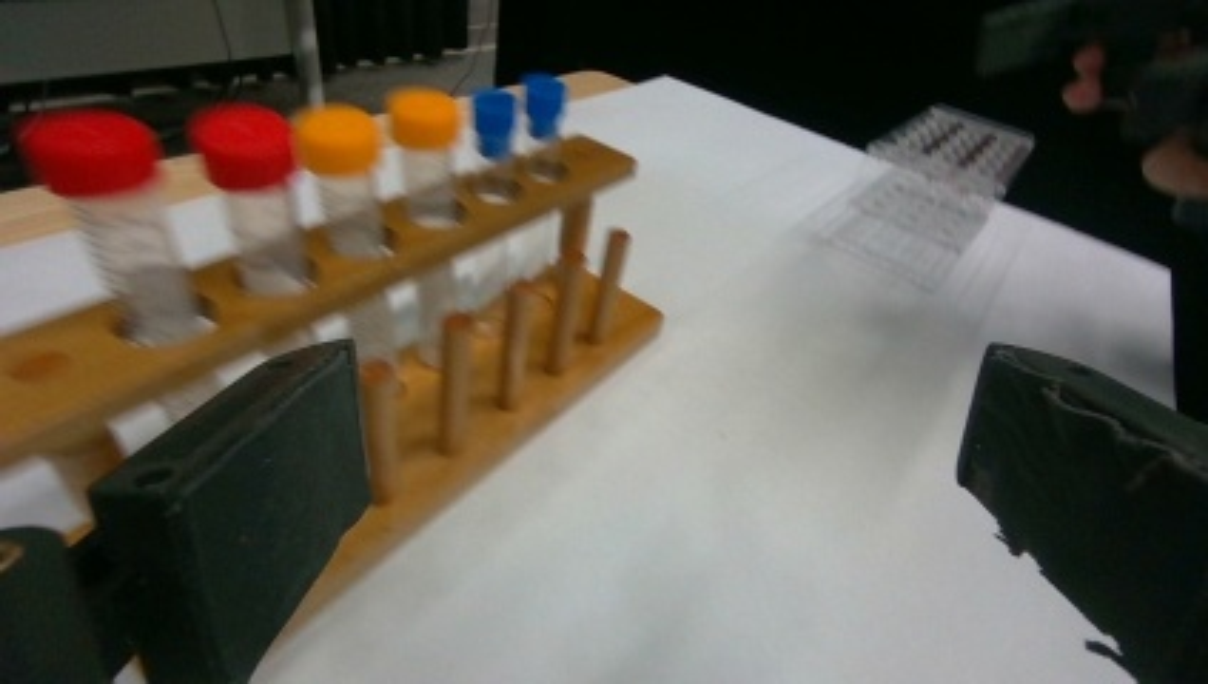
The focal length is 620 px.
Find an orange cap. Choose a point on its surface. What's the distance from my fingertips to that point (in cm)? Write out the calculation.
Where the fingertips would meet: pixel (656, 384), depth ≈ 11.4 cm
Orange cap: pixel (425, 118), depth ≈ 18.2 cm
Ahead = object depth − fingertip depth = 18.2 − 11.4 = 6.8 cm
Right of the fingertips ≈ -6.2 cm
Down from the fingertips ≈ -7.4 cm
Distance = √(ahead² + right² + down²) = √(6.8² + (-6.2)² + (-7.4)²) = 11.8 cm
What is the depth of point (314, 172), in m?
0.165
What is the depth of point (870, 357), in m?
0.341
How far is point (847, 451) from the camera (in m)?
0.280
